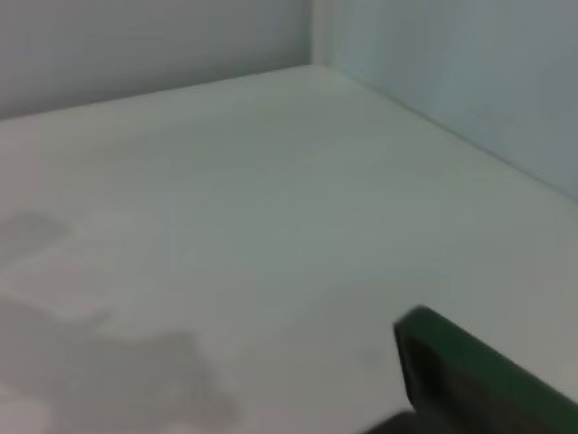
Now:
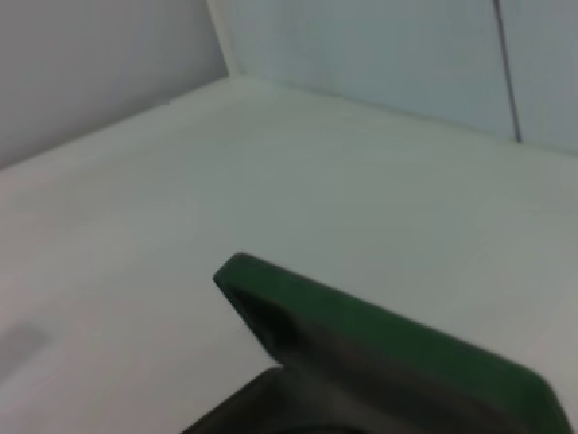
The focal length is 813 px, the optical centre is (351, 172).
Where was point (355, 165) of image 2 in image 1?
[458, 203]
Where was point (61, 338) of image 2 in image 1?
[184, 315]
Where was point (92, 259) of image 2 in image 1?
[203, 235]
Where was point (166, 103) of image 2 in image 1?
[248, 73]
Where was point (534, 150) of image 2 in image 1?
out of view
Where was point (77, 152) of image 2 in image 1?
[170, 109]
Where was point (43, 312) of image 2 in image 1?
[161, 280]
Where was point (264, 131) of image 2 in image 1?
[362, 139]
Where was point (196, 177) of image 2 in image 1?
[298, 172]
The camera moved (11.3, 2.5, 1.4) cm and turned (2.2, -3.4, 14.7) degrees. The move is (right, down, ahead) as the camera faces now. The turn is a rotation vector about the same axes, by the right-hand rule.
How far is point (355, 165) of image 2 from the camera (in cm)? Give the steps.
In image 1: (458, 203)
Lens distortion: small
With the camera's turn undone = (458, 203) rotated by (-2.2, 3.4, -14.7) degrees = (516, 200)
Shift in x = 516 - 355 = 161 px
Pixels from centre = 516 - 351 = 165 px
Depth = (focal length * move right - pixels from centre * move ahead) / shift = (813 * 11.3 - 165 * 1.4) / 161 = (9186.9 - 231) / 161 = 8955.9 / 161 = 55.6 cm
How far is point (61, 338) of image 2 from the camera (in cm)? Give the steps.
In image 1: (184, 315)
Lens distortion: small
With the camera's turn undone = (184, 315) rotated by (-2.2, 3.4, -14.7) degrees = (278, 377)
Shift in x = 278 - 61 = 217 px
Pixels from centre = 278 - 351 = -73 px
Depth = (focal length * move right - pixels from centre * move ahead) / shift = (813 * 11.3 - (-73) * 1.4) / 217 = (9186.9 - (-102.2)) / 217 = 9289.1 / 217 = 42.8 cm
